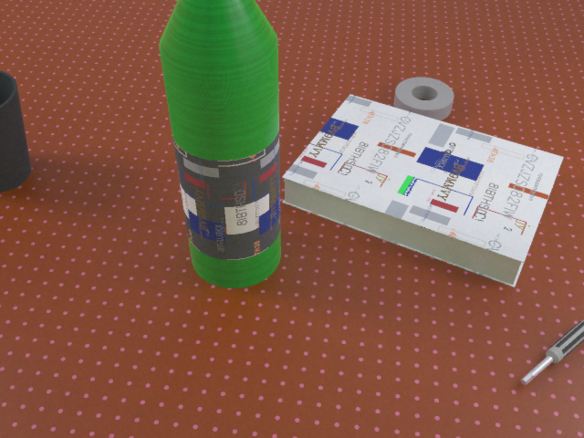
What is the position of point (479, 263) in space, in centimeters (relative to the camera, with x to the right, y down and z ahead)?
(17.7, 4.2, 63.7)

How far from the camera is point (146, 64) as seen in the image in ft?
2.981

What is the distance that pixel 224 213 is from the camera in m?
0.563

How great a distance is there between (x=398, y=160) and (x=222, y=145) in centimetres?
25.8

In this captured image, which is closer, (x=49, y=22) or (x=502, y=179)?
(x=502, y=179)

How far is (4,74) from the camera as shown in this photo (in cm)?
69.8

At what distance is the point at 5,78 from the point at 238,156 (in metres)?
0.326

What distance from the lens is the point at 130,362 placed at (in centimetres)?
57.3

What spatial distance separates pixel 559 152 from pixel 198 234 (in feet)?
1.445

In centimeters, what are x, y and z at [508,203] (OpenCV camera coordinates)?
(21.3, -1.6, 66.3)

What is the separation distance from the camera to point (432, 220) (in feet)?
2.118

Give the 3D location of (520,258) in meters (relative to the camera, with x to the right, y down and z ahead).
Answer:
(0.207, 0.036, 0.611)

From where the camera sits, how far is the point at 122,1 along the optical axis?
1.036m

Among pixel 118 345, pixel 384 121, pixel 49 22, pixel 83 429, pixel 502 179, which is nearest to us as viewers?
pixel 83 429

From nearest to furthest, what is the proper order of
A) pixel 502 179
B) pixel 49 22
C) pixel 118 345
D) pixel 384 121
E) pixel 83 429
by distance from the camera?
pixel 83 429, pixel 118 345, pixel 502 179, pixel 384 121, pixel 49 22

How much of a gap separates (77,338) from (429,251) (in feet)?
1.109

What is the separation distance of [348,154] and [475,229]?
0.160m

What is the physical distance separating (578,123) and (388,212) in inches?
12.59

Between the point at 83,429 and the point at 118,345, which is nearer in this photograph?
the point at 83,429

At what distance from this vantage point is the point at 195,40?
0.463 m

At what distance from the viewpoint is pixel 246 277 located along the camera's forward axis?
0.624 meters

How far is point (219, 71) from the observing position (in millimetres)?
468

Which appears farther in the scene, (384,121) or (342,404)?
(384,121)
